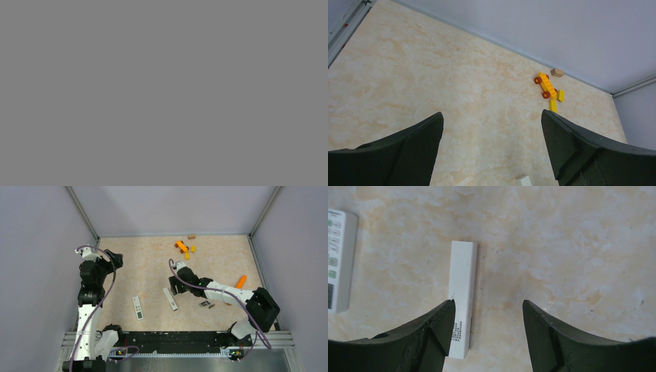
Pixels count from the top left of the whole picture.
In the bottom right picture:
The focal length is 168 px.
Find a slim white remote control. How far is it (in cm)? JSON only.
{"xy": [464, 271], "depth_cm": 20.8}
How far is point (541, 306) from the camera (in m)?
0.223
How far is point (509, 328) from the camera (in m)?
0.232
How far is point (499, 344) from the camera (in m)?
0.236
